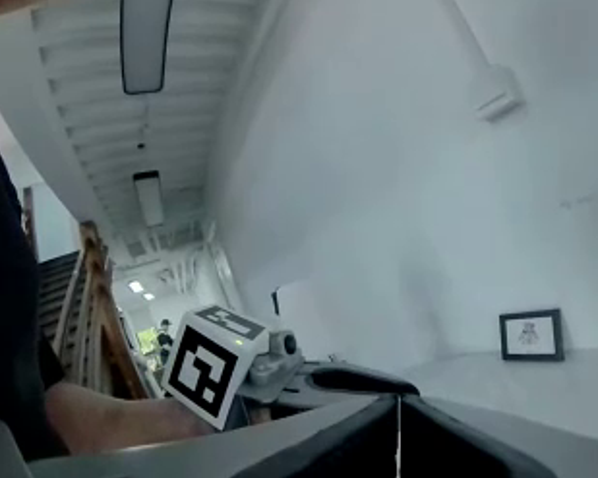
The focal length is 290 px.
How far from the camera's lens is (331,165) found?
3.555ft

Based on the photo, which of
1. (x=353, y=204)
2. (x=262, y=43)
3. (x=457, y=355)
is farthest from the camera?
(x=262, y=43)

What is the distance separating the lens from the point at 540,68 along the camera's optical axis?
1.227 ft

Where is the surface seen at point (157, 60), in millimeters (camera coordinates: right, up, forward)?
(-684, 789, 1265)

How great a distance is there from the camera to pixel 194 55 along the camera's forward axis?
1.72m

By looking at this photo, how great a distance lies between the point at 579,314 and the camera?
1.262 ft

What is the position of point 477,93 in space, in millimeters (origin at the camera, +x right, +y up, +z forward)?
(337, 306, 482)

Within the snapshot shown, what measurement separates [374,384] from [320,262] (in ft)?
3.68

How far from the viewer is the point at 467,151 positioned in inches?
22.37

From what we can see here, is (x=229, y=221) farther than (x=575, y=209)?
Yes

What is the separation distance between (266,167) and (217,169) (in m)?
1.21

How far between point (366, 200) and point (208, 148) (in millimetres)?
2322

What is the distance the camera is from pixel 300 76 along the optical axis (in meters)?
1.16

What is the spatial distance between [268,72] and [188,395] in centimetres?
154.1

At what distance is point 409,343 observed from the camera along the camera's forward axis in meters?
0.91

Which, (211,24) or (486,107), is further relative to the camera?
(211,24)

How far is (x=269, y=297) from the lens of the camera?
2.19m

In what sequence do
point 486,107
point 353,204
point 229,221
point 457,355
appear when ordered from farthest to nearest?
point 229,221 > point 353,204 > point 457,355 > point 486,107

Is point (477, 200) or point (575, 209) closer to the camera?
point (575, 209)

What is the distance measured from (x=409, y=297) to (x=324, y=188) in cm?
55.1

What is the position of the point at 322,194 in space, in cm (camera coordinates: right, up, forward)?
(8.9, 18.1, 119.5)

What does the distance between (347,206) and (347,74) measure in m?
0.45

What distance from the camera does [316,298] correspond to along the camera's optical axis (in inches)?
25.50
